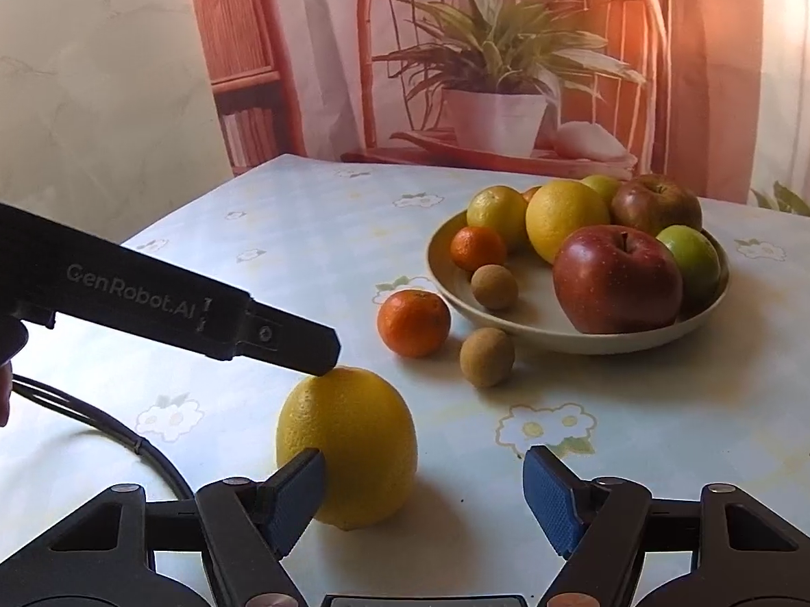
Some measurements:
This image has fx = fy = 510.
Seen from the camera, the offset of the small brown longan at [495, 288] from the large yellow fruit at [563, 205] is 1.8 in left, 2.1 in down and 0.4 in back.
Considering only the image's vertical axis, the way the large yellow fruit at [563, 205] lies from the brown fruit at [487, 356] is up.
